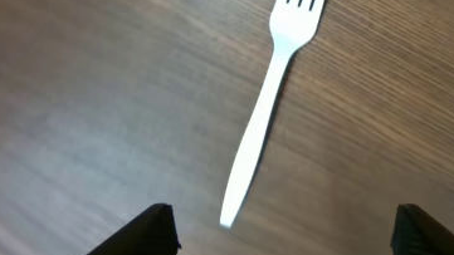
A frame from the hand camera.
- How far forward along the gripper's pointing direction does the white plastic fork at pixel (297, 8) sit relative to the gripper's fingertips? (in centimetres) Return JSON.
- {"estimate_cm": 16.3}
- the move, not forward, that aims the claw at the white plastic fork at pixel (297, 8)? (in centimetres) Return JSON. Count right and down as positive.
- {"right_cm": 0.6, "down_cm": -0.4}
